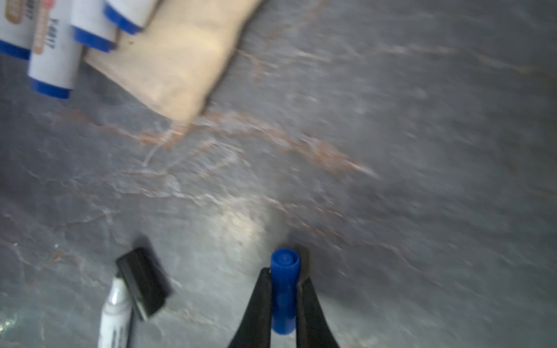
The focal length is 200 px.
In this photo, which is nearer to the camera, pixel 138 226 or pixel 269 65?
pixel 269 65

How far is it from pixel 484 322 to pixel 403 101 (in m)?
0.103

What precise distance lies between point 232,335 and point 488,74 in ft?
0.560

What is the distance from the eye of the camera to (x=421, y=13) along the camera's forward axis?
0.256 feet

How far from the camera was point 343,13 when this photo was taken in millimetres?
82

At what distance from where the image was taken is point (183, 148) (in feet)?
0.332

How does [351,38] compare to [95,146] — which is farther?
[95,146]

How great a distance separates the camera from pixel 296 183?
95 mm

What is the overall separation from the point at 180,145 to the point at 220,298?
0.082 m

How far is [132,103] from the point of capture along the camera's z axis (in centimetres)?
10.2

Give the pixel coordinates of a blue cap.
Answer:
(284,301)

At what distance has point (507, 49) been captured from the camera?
0.247 ft

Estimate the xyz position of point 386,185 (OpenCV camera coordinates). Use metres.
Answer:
(0.048, 0.008, 0.089)

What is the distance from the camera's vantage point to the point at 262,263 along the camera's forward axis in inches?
4.06

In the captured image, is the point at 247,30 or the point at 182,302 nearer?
the point at 247,30

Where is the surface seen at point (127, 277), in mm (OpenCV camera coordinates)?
(-83, 55, 105)

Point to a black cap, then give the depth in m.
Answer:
[144,283], 0.106 m

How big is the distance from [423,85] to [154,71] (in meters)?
0.116

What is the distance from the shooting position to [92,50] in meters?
0.094
